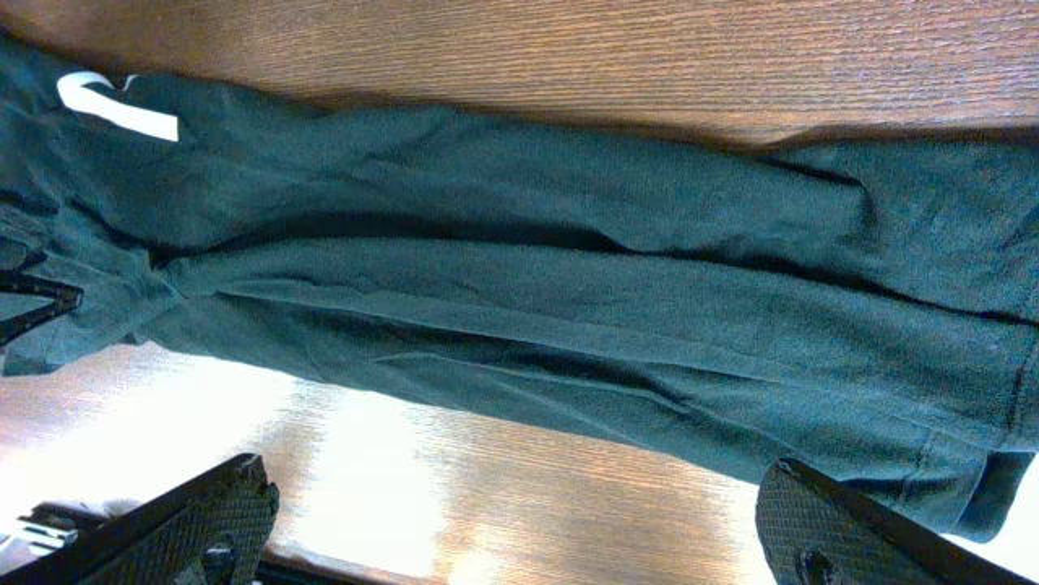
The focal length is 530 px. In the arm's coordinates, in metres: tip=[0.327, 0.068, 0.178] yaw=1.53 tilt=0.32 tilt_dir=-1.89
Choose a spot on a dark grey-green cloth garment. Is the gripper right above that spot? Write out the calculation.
Dark grey-green cloth garment: at (731, 311)
Spot straight below the gripper: (630, 243)
Offset right in the image: about 0.050 m
Offset up in the image: about -0.027 m
Image right, in the arm's axes = (cos(yaw), sin(yaw)) = (cos(1.53), sin(1.53)) = (0.041, 0.999)
Image up, in the arm's axes = (-sin(yaw), cos(yaw)) = (-0.999, 0.041)
Move = offset right * image right + offset up * image up = 0.050 * (0.041, 0.999) + (-0.027) * (-0.999, 0.041) = (0.029, 0.049) m
Target = tip + move = (0.327, 0.068) + (0.029, 0.049) = (0.356, 0.117) m
Length of the move = sqrt(0.029^2 + 0.049^2) = 0.057 m
Lined up (within 0.02 m)? 0.057 >= 0.02, so no
